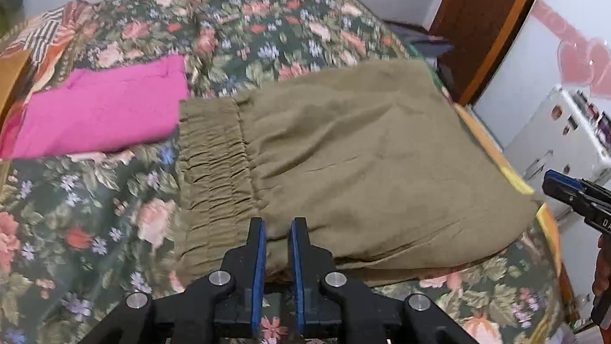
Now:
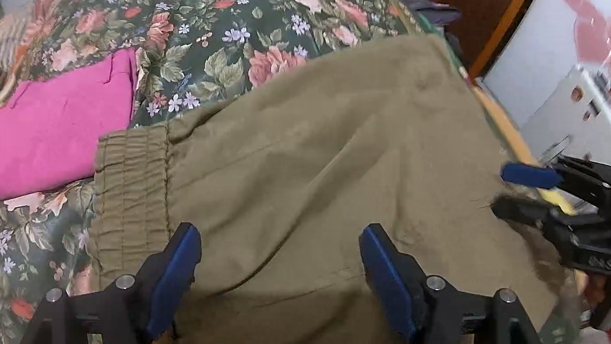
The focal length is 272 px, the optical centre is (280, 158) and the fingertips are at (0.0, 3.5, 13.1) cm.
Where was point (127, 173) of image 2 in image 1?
[209, 120]
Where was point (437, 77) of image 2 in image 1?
[419, 89]
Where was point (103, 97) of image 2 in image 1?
[161, 87]
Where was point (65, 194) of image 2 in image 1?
[130, 151]
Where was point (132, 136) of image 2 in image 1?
[207, 102]
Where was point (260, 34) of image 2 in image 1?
[286, 53]
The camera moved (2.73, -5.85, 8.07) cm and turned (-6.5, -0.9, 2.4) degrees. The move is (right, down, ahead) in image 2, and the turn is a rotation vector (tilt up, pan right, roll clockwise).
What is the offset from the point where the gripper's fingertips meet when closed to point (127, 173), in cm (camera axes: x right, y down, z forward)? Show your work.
Same point in image 1: (209, 120)
Lens distortion: too large to triangulate
Depth by eye ≈ 14.3 cm
Right of the camera ≈ -9.1 cm
Down from the camera ≈ 0.9 cm
Offset = (right, down, depth) - fingertips = (-9.1, 0.9, 14.3) - (0.0, 3.5, 13.1) = (-9.1, -2.6, 1.2) cm
Between the fingers? no
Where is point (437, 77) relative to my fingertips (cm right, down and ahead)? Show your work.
Same point in image 1: (419, 89)
Lens distortion: significant, but it mostly cancels in the depth
Without the rotation = (419, 89) rotated by (6.5, 0.9, -2.4) degrees = (426, 48)
Disparity in y = 48 - 77 = -29 px
Pixels from centre = 48 - 158 = -110 px
Depth = (focal length · move down - pixels from centre · move ahead) / disparity = (272 · (-5.85) - (-110) · 8.07) / (-29) = (-1591.2 - (-887.7)) / (-29) = -703.5 / (-29) = 24.3 cm
Right of the camera ≈ 16.6 cm
Down from the camera ≈ -8.5 cm
Offset = (right, down, depth) - fingertips = (16.6, -8.5, 24.3) - (0.0, 3.5, 13.1) = (16.6, -12.0, 11.2) cm
Between the fingers? no
